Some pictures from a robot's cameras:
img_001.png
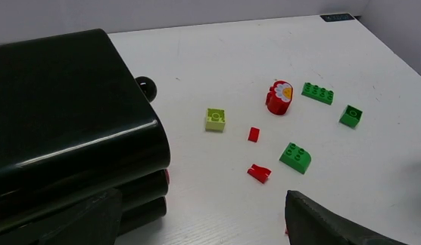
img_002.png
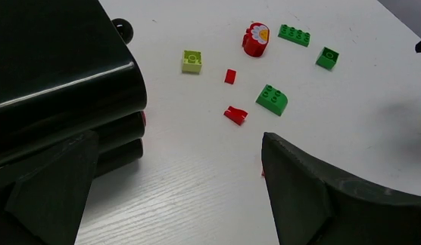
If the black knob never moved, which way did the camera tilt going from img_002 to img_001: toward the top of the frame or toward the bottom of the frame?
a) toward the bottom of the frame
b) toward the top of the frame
b

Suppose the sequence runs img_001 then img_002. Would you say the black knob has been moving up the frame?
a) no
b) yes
b

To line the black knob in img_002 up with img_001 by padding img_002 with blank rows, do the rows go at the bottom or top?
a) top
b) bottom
a

